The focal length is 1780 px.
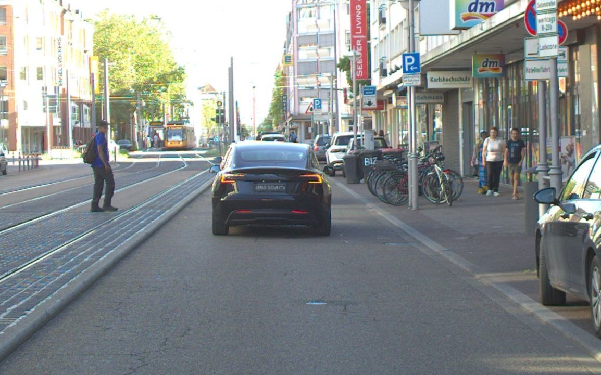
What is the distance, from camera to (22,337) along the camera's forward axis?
12.8m

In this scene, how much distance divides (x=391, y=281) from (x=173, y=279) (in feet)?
7.74

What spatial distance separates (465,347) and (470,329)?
1160 mm

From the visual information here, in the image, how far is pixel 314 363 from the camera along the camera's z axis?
1195cm

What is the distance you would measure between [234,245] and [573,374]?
13.6 meters

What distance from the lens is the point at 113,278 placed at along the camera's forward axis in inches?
739

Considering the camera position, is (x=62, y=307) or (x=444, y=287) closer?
(x=62, y=307)

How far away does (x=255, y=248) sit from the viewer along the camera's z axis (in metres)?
24.1

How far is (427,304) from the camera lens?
16.3 metres

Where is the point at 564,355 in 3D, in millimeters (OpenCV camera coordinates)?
(1854, 1172, 12552)

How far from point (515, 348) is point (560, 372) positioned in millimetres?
1429

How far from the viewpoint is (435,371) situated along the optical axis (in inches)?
458

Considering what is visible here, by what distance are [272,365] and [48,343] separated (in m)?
2.01

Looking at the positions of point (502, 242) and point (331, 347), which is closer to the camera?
point (331, 347)

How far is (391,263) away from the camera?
21485 millimetres

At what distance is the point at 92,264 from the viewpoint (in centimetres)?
1990

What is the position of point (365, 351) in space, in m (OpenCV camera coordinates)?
(0.47, 1.16, 12.69)

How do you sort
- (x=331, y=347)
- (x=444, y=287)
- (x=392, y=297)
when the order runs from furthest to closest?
(x=444, y=287) > (x=392, y=297) > (x=331, y=347)

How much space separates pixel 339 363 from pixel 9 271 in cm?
807

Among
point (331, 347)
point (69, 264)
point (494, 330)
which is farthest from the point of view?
point (69, 264)

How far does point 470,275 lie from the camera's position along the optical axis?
1966 cm

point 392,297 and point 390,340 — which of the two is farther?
point 392,297

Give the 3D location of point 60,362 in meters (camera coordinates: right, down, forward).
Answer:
(-1.62, 1.17, 12.05)
